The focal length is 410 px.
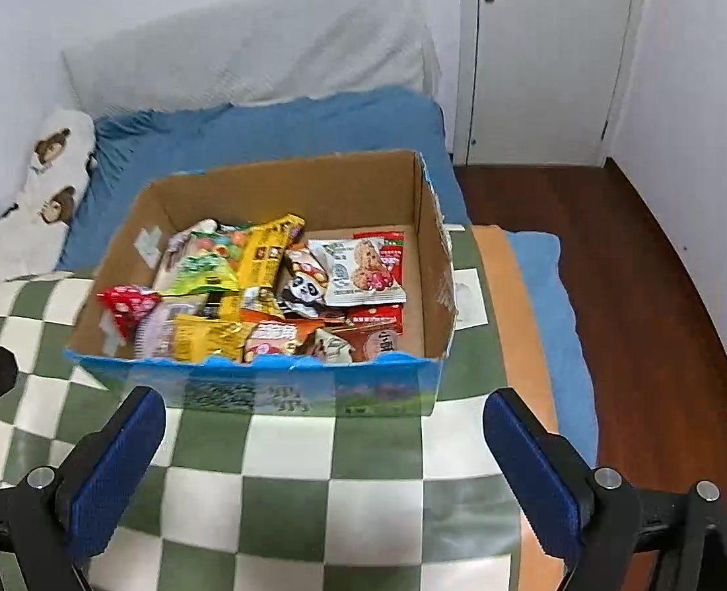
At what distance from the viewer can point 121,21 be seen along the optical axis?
3.831 feet

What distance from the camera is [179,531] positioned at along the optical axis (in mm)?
303

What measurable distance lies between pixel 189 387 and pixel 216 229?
0.765 ft

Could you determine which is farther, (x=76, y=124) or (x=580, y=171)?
(x=580, y=171)

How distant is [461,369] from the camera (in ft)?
1.225

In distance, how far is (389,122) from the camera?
4.264ft

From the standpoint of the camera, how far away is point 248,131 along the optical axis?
1326mm

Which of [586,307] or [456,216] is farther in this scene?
[586,307]

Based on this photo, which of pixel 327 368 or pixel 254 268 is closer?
pixel 327 368

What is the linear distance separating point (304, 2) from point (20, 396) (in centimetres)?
150.8

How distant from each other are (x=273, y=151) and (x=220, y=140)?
0.234 m

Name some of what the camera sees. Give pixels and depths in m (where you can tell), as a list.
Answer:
- panda packet [302,288]: 0.410 m
- green-and-white checked cloth [300,502]: 0.314 m
- bear-print pillow [55,184]: 1.062 m
- blue sheet [272,133]: 1.307 m
- open cardboard box [432,251]

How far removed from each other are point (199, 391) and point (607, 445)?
49.73 inches

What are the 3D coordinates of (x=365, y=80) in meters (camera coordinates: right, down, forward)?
(0.023, -0.853, 1.468)

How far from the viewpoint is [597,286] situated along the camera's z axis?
1454mm

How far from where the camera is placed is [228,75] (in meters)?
1.405

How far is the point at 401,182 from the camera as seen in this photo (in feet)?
1.457

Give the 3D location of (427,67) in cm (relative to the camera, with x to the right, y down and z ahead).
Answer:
(28.0, -91.9, 146.2)
